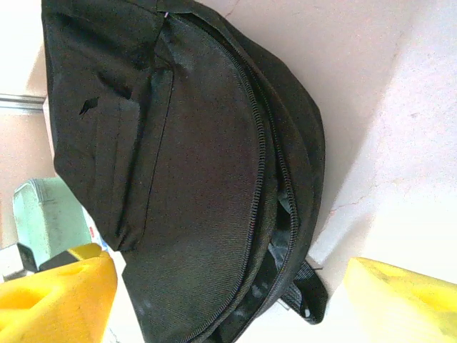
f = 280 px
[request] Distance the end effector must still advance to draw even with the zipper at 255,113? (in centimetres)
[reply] 10.1
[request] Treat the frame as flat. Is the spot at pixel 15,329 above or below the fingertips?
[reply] below
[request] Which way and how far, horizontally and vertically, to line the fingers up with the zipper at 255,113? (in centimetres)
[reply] 1.5 right / 2.6 up
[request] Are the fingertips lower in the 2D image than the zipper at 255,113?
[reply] yes
